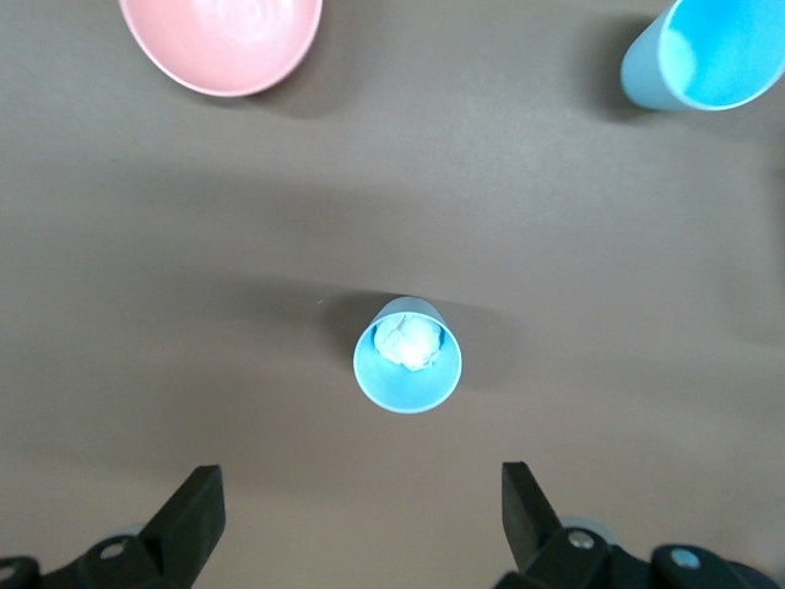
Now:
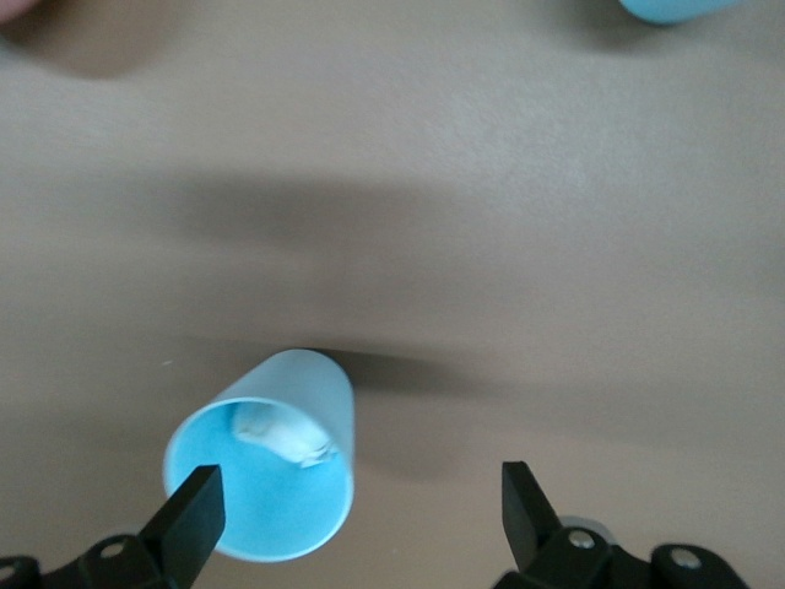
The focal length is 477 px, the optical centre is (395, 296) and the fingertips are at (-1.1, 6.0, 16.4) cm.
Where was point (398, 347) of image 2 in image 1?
[473, 299]
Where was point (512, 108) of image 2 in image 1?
[558, 152]
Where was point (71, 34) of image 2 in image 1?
[294, 93]
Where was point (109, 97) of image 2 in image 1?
[311, 131]
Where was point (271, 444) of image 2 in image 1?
[394, 357]
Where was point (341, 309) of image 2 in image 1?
[438, 272]
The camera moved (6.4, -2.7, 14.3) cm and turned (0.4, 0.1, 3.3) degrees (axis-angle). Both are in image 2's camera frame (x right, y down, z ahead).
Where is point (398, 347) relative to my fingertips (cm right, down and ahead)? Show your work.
Match in image 1: (473, 299)
Lens distortion: small
With the camera's turn undone = (473, 299) rotated by (-0.4, -0.1, -3.3) degrees = (472, 298)
Parallax in x = 472 − 398 = 74 px
Pixels from centre = 472 − 395 = 77 px
Depth = (focal length × move right − pixels from centre × move ahead) / parallax = (477 × 6.4 − 77 × 14.3) / 74 = (3052.8 − 1101.1) / 74 = 1951.7 / 74 = 26.4 cm
Right of the camera = (x − centre x) × depth / focal length = (398 − 395) × 26.4 / 477 = 0.2 cm
Down from the camera = (y − centre y) × depth / focal length = (347 − 296) × 26.4 / 477 = 2.8 cm
Offset = (right, down, depth) − fingertips = (0.2, 2.8, 26.4) − (-1.1, 6.0, 16.4) = (1.3, -3.2, 10.0) cm
Between the fingers? no
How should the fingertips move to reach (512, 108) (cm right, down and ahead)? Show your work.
Match in image 1: (558, 152)
Lens distortion: small
With the camera's turn undone = (558, 152) rotated by (-0.4, -0.1, -3.3) degrees = (548, 147)
Parallax in y = 147 − 108 = 39 px
Pixels from centre = 147 − 296 = -149 px
Depth = (focal length × move down − pixels from centre × move ahead) / parallax = (477 × (-2.7) − (-149) × 14.3) / 39 = (-1287.9 − (-2130.7)) / 39 = 842.8 / 39 = 21.6 cm
Right of the camera = (x − centre x) × depth / focal length = (512 − 395) × 21.6 / 477 = 5.3 cm
Down from the camera = (y − centre y) × depth / focal length = (108 − 296) × 21.6 / 477 = -8.5 cm
Offset = (right, down, depth) − fingertips = (5.3, -8.5, 21.6) − (-1.1, 6.0, 16.4) = (6.4, -14.5, 5.2) cm
Between the fingers? no
